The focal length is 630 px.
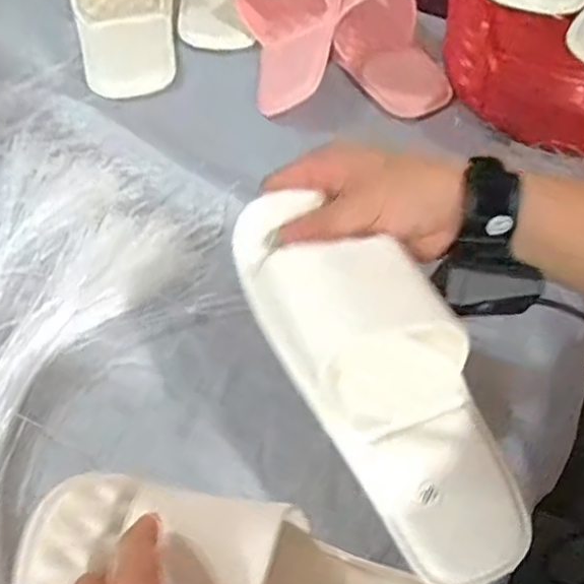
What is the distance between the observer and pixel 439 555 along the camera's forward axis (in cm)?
31.5

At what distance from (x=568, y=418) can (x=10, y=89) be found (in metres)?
0.626

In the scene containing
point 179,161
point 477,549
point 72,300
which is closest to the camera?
point 477,549

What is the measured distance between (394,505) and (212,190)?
38.0 cm

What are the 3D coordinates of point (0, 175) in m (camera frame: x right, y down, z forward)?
(-0.251, -0.089, 0.664)

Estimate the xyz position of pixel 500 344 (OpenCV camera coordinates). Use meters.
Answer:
(0.167, 0.043, 0.487)

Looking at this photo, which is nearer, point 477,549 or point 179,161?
point 477,549

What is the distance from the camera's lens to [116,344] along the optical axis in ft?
1.751

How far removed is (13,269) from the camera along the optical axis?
59.6 centimetres

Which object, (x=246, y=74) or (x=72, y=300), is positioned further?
(x=246, y=74)

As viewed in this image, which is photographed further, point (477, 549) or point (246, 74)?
point (246, 74)

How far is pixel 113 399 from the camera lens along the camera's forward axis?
0.502 m

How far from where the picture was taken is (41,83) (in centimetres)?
75.2

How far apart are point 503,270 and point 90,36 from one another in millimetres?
569

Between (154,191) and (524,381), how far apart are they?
1.211ft

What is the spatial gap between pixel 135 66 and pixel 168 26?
0.210 feet

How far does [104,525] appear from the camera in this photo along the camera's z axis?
1.077 feet

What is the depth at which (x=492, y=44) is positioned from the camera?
600 mm

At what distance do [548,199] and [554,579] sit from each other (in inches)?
12.52

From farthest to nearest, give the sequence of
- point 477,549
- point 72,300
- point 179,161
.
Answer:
point 179,161, point 72,300, point 477,549

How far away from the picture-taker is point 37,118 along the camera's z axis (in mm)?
705

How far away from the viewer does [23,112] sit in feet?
2.353

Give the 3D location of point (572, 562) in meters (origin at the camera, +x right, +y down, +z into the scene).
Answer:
(0.244, 0.232, 0.481)
